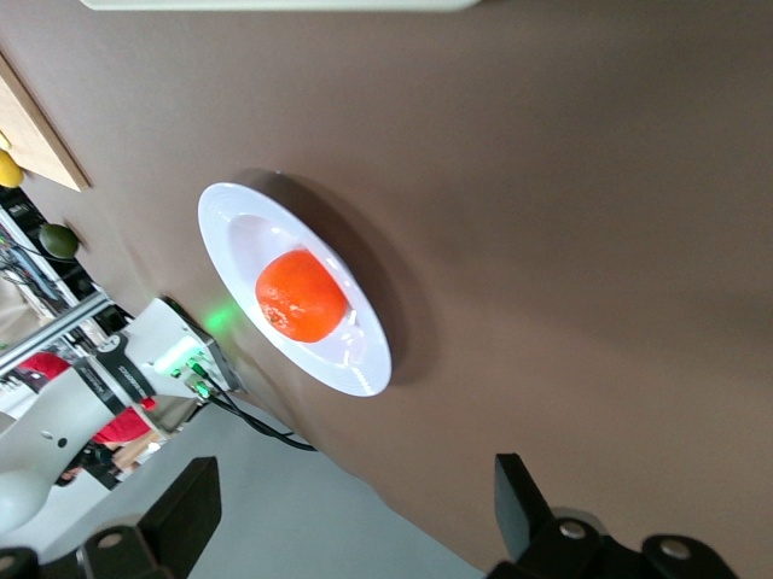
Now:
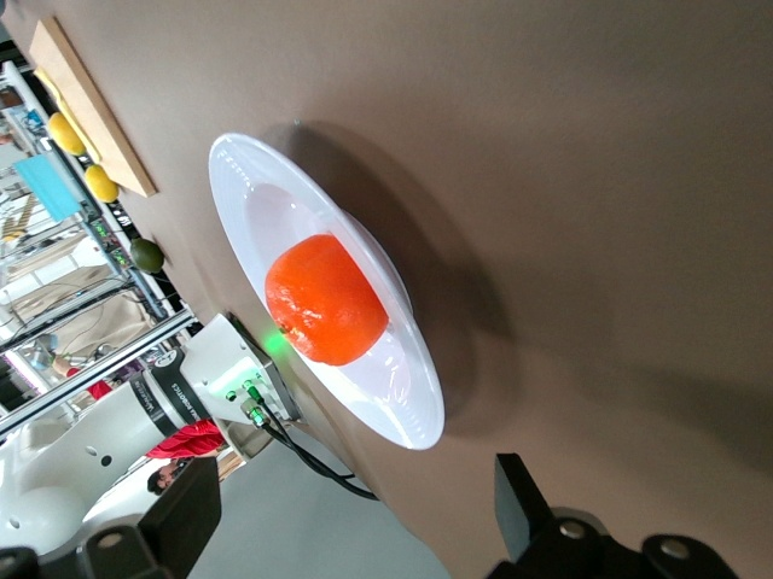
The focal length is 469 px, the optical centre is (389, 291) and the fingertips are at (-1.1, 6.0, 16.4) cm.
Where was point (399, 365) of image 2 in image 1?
[354, 339]
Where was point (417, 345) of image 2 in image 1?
[376, 327]
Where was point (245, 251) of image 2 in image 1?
[220, 257]
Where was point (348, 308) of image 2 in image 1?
[322, 303]
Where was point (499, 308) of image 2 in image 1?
[425, 300]
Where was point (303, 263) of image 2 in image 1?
[288, 272]
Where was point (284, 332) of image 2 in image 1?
[272, 321]
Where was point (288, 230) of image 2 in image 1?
[261, 243]
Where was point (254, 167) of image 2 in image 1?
[246, 205]
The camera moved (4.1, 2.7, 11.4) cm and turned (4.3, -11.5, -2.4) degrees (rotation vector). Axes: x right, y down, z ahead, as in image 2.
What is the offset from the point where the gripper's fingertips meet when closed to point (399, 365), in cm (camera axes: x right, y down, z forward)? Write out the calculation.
Same point in image 1: (354, 339)
Lens distortion: small
With the camera's turn undone = (354, 339) rotated by (-4.3, 11.5, 2.4) degrees = (446, 376)
Parallax in x = 446 - 399 = 47 px
Pixels from centre = 446 - 389 = 57 px
Depth = (focal length * move right - pixels from centre * move ahead) / parallax = (469 * 4.1 - 57 * 11.4) / 47 = (1922.9 - 649.8) / 47 = 1273.1 / 47 = 27.1 cm
Right of the camera = (x - centre x) * depth / focal length = (399 - 389) * 27.1 / 469 = 0.6 cm
Down from the camera = (y - centre y) * depth / focal length = (365 - 291) * 27.1 / 469 = 4.3 cm
From the fingertips = (right, down, depth) - fingertips = (0.6, 4.3, 27.1) - (-1.1, 6.0, 16.4) = (1.7, -1.7, 10.7) cm
Is that point where the fingertips would close? no
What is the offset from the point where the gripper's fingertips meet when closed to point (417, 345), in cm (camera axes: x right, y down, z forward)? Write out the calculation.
Same point in image 1: (376, 327)
Lens distortion: small
With the camera's turn undone = (376, 327) rotated by (-4.3, 11.5, 2.4) degrees = (469, 365)
Parallax in x = 469 - 417 = 52 px
Pixels from centre = 469 - 389 = 80 px
Depth = (focal length * move right - pixels from centre * move ahead) / parallax = (469 * 4.1 - 80 * 11.4) / 52 = (1922.9 - 912) / 52 = 1010.9 / 52 = 19.4 cm
Right of the camera = (x - centre x) * depth / focal length = (417 - 389) * 19.4 / 469 = 1.2 cm
Down from the camera = (y - centre y) * depth / focal length = (345 - 291) * 19.4 / 469 = 2.2 cm
From the fingertips = (right, down, depth) - fingertips = (1.2, 2.2, 19.4) - (-1.1, 6.0, 16.4) = (2.3, -3.8, 3.0) cm
Is that point where the fingertips would close? no
